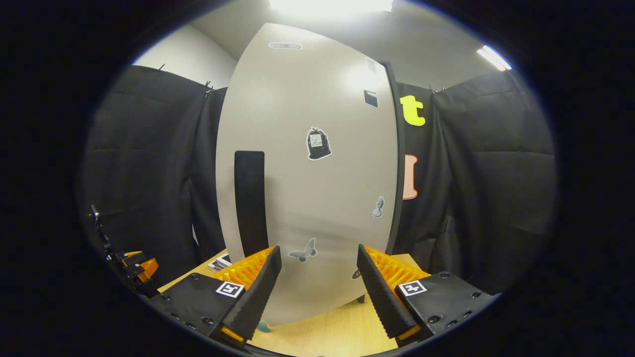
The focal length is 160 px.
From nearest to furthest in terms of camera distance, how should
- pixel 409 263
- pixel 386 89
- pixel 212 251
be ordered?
pixel 386 89 → pixel 409 263 → pixel 212 251

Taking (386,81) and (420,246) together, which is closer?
(386,81)

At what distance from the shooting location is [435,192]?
0.830m

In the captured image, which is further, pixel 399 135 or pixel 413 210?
pixel 413 210

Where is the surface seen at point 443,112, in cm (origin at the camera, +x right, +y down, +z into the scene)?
(91.0, -57.9, 77.4)

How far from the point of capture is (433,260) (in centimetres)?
72.0

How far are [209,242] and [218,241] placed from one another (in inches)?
2.82

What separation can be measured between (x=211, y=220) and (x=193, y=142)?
0.581 meters

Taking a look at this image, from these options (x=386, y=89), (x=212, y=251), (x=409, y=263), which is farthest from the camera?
(x=212, y=251)

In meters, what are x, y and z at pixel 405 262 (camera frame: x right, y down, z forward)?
(0.478, 0.499, 0.676)

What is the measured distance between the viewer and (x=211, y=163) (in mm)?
787

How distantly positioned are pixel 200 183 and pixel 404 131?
1.036 meters

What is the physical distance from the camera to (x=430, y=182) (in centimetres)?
85.4

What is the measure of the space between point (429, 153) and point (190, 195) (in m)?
1.584

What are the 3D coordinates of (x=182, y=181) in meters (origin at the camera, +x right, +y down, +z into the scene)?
(-0.851, -0.004, 0.722)

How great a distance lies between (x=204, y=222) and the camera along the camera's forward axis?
76.4cm

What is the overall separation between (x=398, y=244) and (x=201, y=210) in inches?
50.27

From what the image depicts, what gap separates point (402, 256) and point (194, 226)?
130.8 cm

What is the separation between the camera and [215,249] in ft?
2.560

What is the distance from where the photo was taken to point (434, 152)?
0.854m

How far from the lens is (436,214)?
0.807 meters

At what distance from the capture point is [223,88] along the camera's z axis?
809 mm
